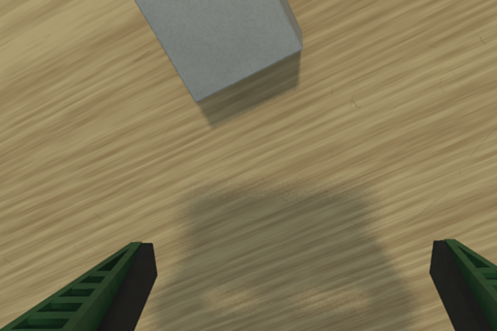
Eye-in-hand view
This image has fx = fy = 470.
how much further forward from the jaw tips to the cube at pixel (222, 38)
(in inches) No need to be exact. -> 2 inches
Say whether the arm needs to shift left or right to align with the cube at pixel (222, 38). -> left
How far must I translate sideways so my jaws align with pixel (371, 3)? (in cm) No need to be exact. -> 3 centimetres right
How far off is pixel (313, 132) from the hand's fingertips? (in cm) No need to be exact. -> 9 centimetres
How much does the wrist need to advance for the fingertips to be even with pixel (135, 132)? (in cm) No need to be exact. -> 9 centimetres
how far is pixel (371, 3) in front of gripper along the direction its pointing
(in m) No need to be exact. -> 0.09 metres
